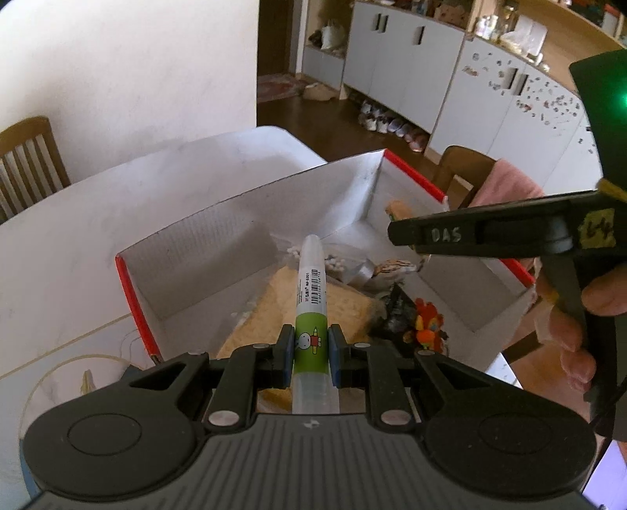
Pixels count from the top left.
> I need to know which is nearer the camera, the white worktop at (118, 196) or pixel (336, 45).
The white worktop at (118, 196), I think.
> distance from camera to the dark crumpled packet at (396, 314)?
That's 23.3 centimeters.
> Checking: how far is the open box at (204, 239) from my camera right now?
That's 22.6 centimeters.
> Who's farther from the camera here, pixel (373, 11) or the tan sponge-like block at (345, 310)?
Pixel (373, 11), I'd say.
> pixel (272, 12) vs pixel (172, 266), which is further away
Looks like pixel (272, 12).
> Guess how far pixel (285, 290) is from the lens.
It's roughly 21.6 centimeters from the lens.
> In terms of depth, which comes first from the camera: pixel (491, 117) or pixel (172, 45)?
Pixel (172, 45) is closer.
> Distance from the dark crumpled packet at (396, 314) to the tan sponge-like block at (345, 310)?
That's roughly 5.3 centimeters.
